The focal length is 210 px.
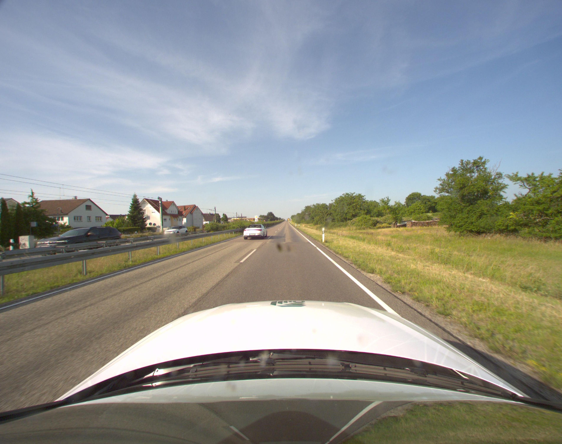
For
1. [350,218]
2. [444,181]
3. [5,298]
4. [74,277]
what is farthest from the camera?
[350,218]

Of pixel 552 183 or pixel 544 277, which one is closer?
pixel 544 277

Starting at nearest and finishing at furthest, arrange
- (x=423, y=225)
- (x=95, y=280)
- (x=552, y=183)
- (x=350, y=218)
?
(x=95, y=280) < (x=552, y=183) < (x=423, y=225) < (x=350, y=218)

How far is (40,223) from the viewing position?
102 ft

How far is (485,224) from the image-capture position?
1583 cm

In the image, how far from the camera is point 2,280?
4948 mm

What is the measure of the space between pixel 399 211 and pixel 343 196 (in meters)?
24.4

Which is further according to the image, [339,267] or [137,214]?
[137,214]

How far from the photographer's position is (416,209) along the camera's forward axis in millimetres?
73212

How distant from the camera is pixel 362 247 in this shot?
1265 centimetres

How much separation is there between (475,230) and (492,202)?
8.77ft

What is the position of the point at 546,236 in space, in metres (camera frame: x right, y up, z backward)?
(17.31, -1.03, -13.89)

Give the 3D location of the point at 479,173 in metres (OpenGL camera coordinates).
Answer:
(17.89, 4.26, -19.28)

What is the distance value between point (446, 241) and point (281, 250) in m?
14.2

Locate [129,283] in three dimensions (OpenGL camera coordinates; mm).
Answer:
(-4107, -1636, -5559)

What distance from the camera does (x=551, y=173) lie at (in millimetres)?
14124

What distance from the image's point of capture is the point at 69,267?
729 cm

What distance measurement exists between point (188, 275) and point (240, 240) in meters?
13.0

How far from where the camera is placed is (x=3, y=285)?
197 inches

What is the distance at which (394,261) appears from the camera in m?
8.15

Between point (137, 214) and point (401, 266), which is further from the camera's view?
point (137, 214)

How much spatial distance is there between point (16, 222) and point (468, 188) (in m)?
52.6

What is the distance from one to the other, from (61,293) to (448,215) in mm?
24058
